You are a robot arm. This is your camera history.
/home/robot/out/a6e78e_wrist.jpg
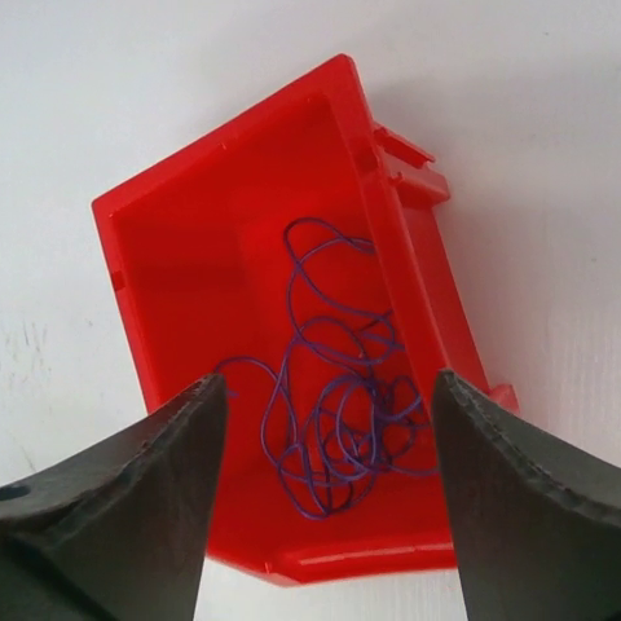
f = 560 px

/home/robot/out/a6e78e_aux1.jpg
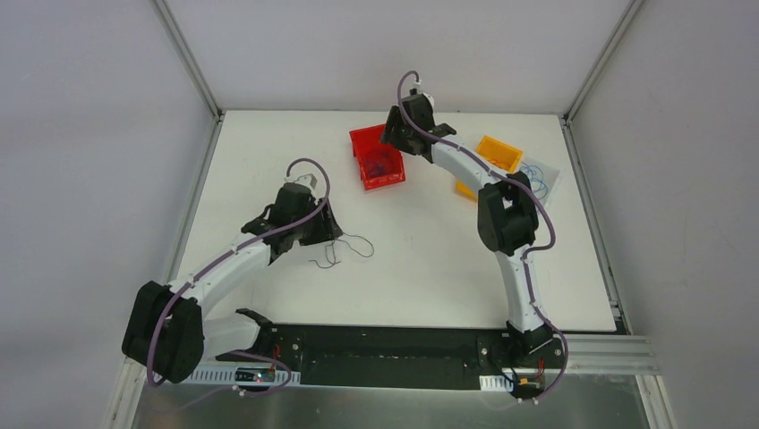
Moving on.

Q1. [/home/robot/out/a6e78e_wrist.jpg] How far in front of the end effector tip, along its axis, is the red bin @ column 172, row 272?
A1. The red bin @ column 172, row 272 is 0.081 m ahead.

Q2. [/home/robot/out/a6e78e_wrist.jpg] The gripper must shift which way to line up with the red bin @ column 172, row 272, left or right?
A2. The answer is left.

